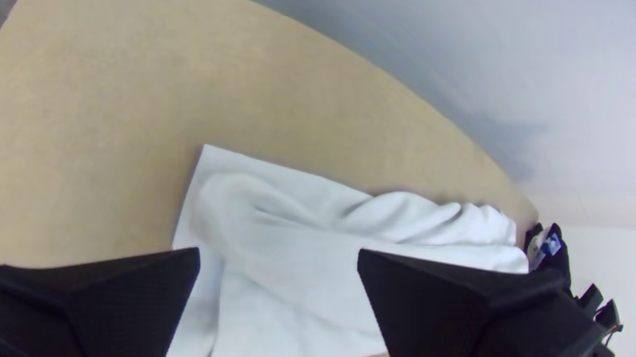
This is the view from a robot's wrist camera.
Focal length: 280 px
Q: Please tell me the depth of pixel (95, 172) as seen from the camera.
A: It's about 5.2 in away.
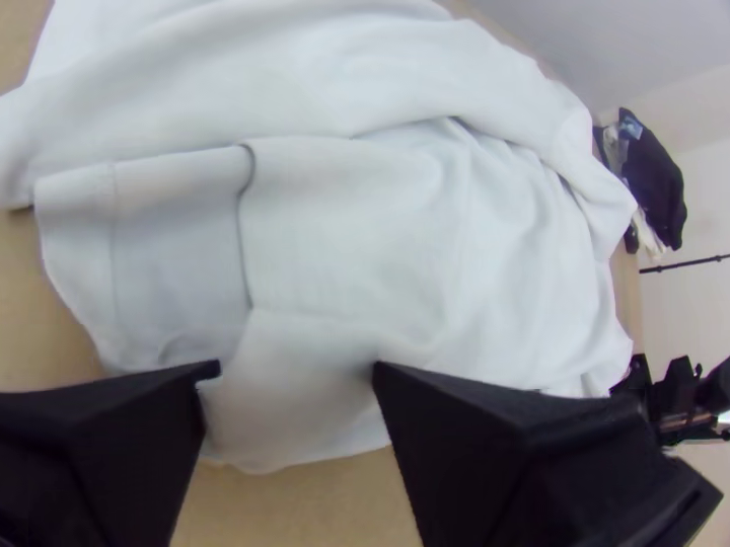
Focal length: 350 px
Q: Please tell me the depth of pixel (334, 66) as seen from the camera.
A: It's about 6.2 in away.
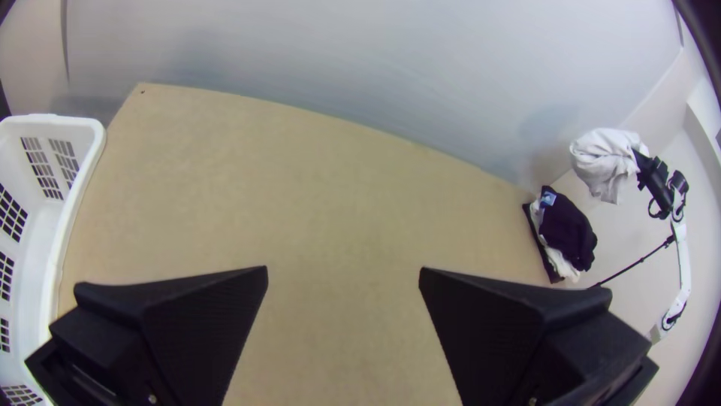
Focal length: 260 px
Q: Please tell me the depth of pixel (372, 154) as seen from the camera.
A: It's about 18.3 in away.
